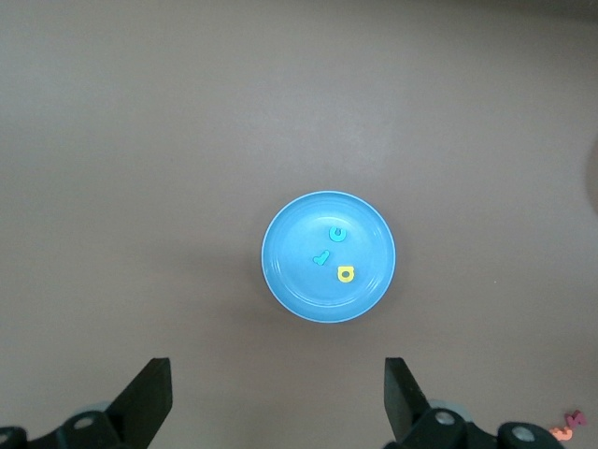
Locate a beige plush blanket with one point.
Not visible
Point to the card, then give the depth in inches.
Not in this picture
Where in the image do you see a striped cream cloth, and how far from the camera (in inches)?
Striped cream cloth not visible
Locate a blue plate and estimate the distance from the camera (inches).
(290, 290), 21.8 in
